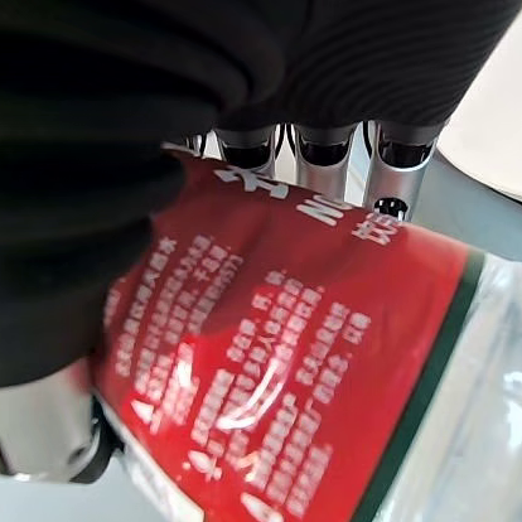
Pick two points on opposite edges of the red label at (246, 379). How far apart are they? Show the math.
Physical size ≈ 6.8 cm
Endpoints: (195, 503), (322, 197)
Apparent size = √((322 - 195)² + (503 - 197)²) = 331 px
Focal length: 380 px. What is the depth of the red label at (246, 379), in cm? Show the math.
Distance = focal length × physical size / apparent size = 380 × 6.8 / 331 = 7.8 cm
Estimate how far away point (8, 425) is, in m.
0.07
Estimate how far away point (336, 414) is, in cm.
6.9
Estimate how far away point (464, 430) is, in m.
0.07
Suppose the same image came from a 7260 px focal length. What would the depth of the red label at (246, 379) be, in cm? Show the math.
Distance = focal length × physical size / apparent size = 7260 × 6.8 / 331 = 149.1 cm
